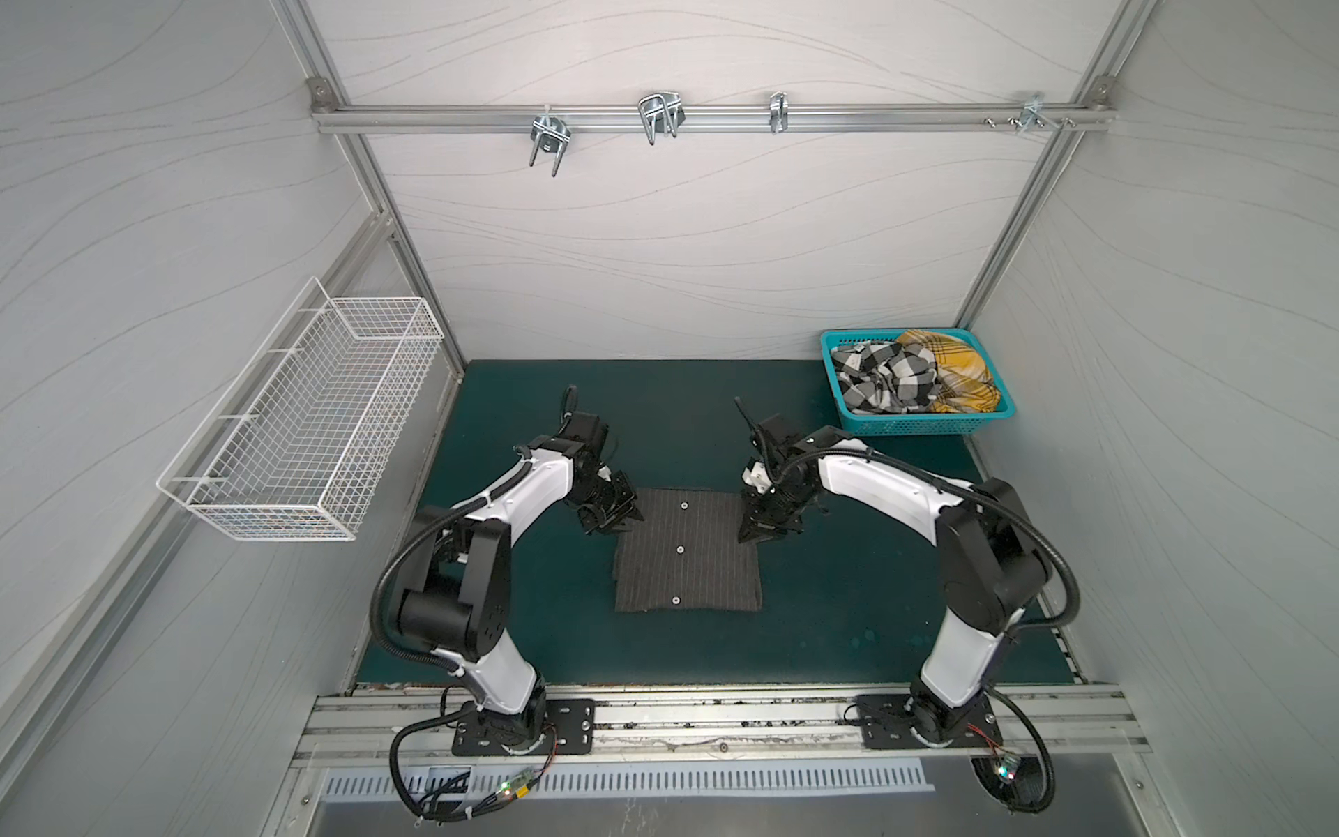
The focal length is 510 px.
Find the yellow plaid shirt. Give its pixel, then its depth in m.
(966, 386), 1.055 m
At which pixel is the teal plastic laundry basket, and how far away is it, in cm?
(950, 425), 105.9 cm
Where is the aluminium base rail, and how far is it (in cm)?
(1093, 727), 75.3 cm
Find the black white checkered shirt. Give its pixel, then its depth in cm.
(875, 376), 112.0 cm
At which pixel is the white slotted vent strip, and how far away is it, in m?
(369, 786), 0.707 m
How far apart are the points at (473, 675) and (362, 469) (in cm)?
27.9
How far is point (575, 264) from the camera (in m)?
1.067
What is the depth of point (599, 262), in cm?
106.8
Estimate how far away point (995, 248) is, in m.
1.042
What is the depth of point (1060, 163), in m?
0.889
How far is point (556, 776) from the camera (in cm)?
71.6
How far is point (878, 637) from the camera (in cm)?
83.9
